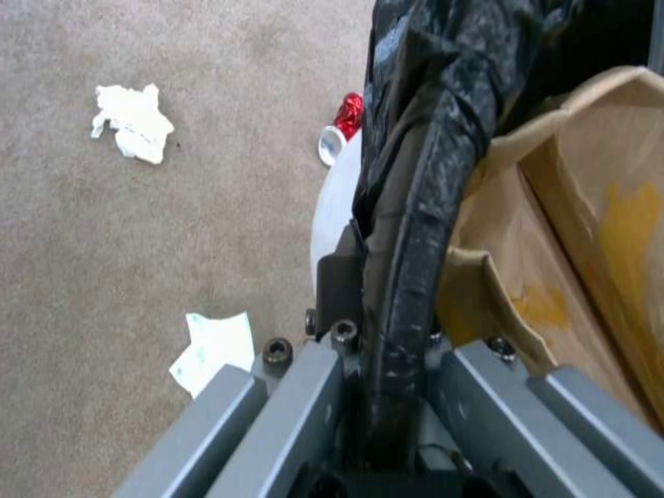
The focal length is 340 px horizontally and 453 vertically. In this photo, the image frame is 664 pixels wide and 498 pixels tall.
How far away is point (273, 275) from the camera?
0.495 m

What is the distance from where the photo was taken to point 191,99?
0.541 m

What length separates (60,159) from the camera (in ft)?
1.412

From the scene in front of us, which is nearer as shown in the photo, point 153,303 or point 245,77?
point 153,303

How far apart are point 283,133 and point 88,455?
1.420ft

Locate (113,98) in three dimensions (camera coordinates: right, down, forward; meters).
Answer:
(-0.296, -0.155, 0.459)

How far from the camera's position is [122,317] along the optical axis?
1.308 feet

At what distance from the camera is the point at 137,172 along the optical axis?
0.465 metres

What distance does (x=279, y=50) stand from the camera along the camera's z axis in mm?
660

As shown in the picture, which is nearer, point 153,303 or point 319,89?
point 153,303

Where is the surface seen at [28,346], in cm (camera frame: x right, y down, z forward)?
(-32.0, 7.7, 35.5)

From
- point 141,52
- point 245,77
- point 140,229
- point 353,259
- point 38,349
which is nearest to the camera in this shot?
point 353,259

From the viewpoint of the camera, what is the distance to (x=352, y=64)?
2.432ft

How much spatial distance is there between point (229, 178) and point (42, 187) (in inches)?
8.96

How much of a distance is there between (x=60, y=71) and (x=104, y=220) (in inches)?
7.41

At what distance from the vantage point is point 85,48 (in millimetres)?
497

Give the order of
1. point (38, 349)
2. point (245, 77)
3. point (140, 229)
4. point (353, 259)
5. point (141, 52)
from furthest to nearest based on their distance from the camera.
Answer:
1. point (245, 77)
2. point (141, 52)
3. point (140, 229)
4. point (38, 349)
5. point (353, 259)

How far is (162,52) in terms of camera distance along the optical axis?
21.62 inches

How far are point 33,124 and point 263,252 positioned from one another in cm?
31.5

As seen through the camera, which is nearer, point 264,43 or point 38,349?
point 38,349

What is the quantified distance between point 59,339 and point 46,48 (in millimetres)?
323

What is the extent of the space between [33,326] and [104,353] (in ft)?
0.234

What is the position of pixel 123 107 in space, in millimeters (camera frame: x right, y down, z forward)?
(-284, -146, 461)
